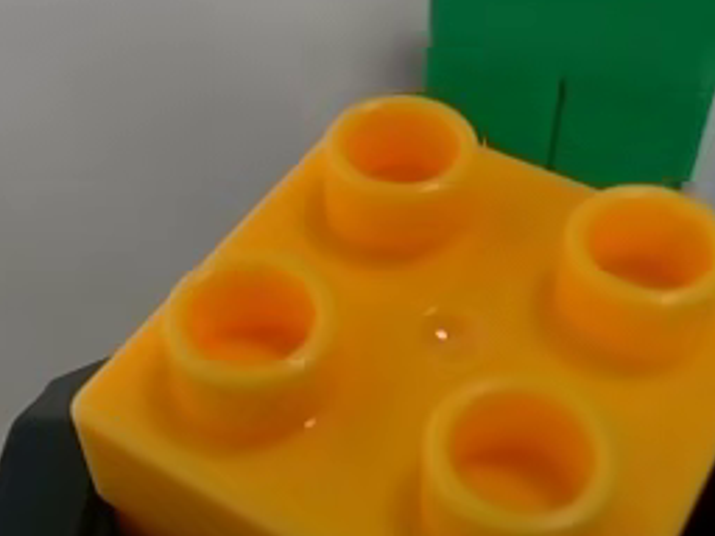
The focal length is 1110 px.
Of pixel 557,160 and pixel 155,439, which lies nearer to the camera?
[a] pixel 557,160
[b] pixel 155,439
b
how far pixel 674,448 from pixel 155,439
1.2 inches
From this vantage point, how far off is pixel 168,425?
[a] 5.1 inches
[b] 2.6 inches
b
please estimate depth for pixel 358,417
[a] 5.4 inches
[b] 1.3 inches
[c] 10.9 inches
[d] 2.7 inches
d
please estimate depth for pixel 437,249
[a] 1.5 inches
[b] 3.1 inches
b
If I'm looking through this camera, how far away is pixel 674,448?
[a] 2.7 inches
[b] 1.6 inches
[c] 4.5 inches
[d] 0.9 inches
a
